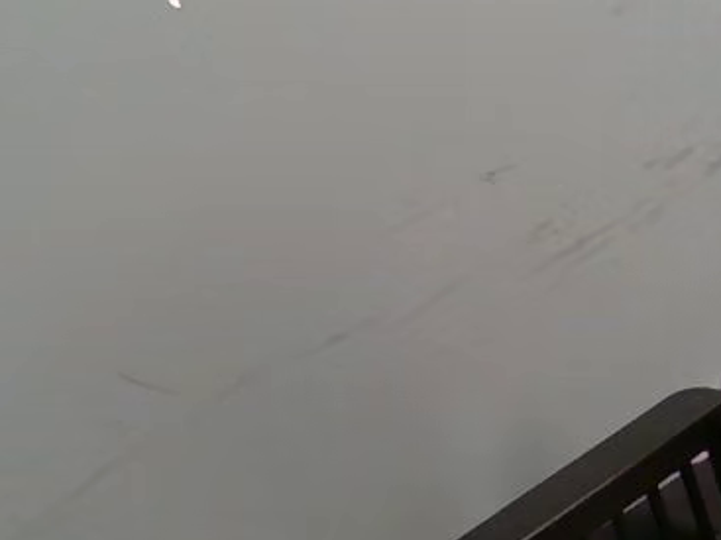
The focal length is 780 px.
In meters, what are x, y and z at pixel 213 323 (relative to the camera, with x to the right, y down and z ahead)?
(-0.082, 0.030, 0.435)

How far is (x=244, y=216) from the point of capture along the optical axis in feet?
1.410

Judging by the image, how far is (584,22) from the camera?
0.468 m

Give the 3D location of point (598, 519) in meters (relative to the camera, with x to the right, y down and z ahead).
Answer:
(0.126, 0.132, 0.401)

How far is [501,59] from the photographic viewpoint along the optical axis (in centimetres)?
45.5

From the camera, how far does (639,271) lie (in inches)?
20.74

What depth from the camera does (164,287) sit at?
42.4 cm

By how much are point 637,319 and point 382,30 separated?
264 mm

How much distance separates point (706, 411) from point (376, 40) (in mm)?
264

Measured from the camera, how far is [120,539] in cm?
44.1

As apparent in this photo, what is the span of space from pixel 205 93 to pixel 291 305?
124 millimetres

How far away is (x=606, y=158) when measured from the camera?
0.498 metres

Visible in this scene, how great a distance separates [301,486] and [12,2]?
11.83 inches

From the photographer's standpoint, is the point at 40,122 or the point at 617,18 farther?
the point at 617,18

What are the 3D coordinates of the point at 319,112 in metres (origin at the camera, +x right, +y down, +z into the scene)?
(-0.022, -0.083, 0.428)

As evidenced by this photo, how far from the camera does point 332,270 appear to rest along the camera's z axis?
0.452m

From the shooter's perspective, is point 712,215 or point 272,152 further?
point 712,215

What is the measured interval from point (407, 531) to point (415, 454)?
0.054 meters

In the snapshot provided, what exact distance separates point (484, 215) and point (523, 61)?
0.297 feet

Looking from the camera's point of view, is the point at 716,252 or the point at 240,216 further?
the point at 716,252

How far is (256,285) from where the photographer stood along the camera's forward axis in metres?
0.439
